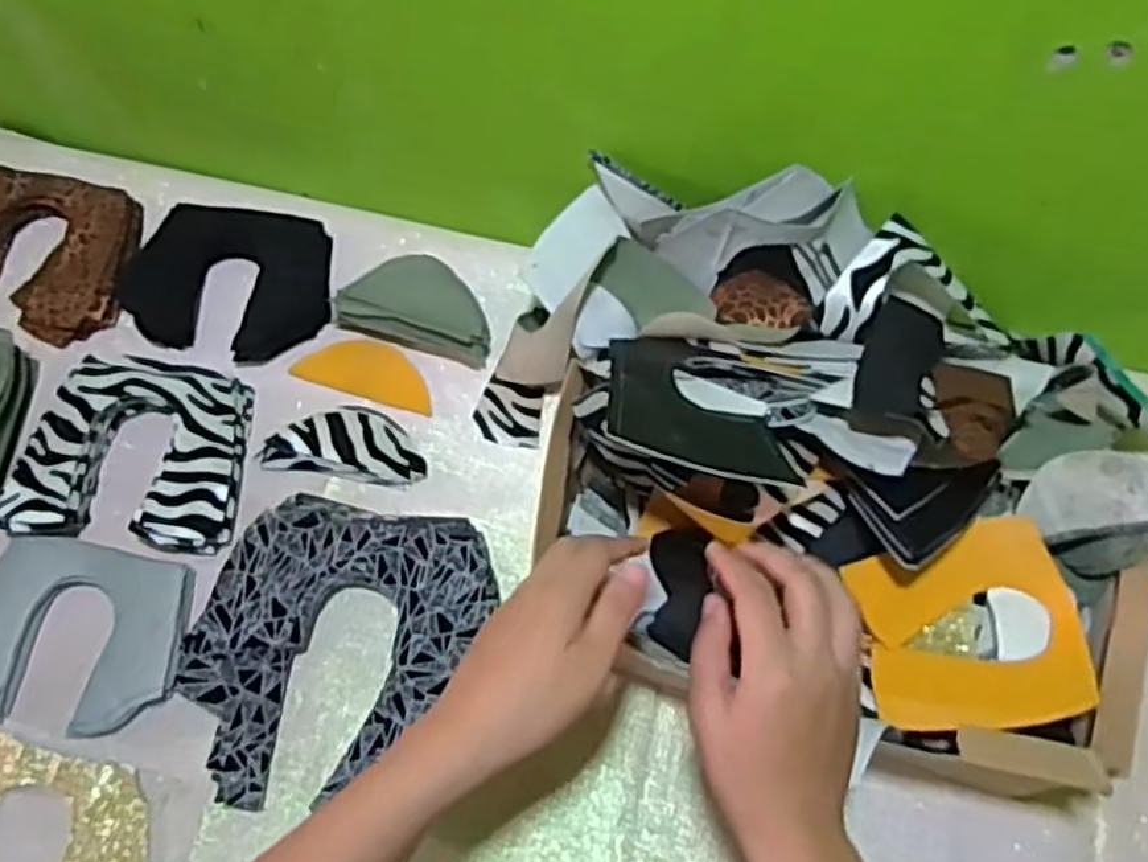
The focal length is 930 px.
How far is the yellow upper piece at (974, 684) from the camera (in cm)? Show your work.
Opposite edges: (866, 661), (1076, 605)
Real size ~ 12.6 cm
Size in the image = sqrt((1076 - 866)**2 + (661 - 605)**2) = 217 px
Distance from the camera = focal length * real size / size in the image = 930 * 12.6 / 217 = 54.0 cm
